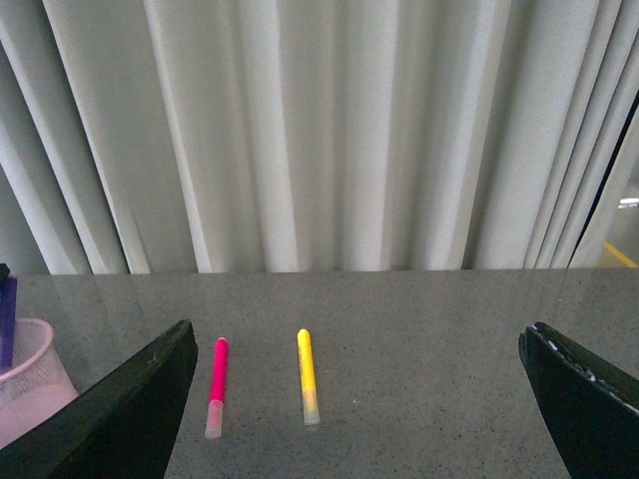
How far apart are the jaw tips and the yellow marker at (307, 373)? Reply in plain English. The gap between the jaw tips and the yellow marker at (307, 373) is about 37.5 cm.
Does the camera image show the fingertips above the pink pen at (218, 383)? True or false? True.
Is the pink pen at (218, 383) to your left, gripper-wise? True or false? true
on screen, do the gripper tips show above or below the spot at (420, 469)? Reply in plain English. The gripper tips appear above the spot at (420, 469) in the image.
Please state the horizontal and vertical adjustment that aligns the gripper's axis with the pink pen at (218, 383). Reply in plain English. The in-plane displacement from the gripper axis to the pink pen at (218, 383) amounts to 12.2 cm to the left and 28.5 cm down.
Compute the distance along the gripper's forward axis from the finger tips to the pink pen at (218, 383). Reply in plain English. Along where the gripper points, the separation between its tips and the pink pen at (218, 383) is 22.7 cm.
